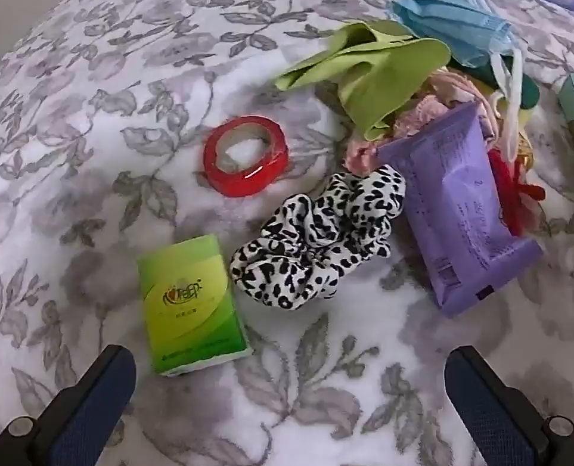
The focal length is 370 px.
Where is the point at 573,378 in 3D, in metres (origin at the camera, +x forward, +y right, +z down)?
(0.149, 0.163, 0.081)

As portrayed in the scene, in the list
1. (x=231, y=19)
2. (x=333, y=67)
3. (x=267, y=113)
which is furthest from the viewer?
(x=231, y=19)

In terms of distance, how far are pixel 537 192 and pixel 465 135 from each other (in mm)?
60

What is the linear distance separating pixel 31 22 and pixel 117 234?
78.3 centimetres

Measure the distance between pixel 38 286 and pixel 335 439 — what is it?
0.684ft

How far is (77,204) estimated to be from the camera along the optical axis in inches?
9.21

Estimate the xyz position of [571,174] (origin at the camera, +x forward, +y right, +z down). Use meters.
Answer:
(0.213, 0.215, -0.046)

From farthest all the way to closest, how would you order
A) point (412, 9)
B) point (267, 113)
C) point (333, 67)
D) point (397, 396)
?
point (267, 113)
point (412, 9)
point (333, 67)
point (397, 396)

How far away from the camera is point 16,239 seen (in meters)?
0.23

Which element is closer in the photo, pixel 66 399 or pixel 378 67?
pixel 66 399

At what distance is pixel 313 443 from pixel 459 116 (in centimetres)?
17.7

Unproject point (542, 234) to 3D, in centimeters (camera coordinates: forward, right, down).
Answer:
(19.3, 16.4, 0.0)

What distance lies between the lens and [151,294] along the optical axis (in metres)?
0.17

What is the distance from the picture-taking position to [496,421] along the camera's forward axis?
71 millimetres

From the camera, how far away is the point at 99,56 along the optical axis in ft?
1.10

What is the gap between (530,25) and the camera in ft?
1.03

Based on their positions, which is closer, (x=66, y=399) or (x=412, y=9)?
(x=66, y=399)

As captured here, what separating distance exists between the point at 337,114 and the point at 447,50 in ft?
0.33

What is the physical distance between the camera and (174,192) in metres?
0.23

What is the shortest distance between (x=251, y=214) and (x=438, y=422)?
0.508 feet

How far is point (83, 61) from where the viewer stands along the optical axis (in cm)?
33.7

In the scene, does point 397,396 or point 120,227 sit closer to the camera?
point 397,396

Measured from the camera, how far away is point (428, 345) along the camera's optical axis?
0.17 meters
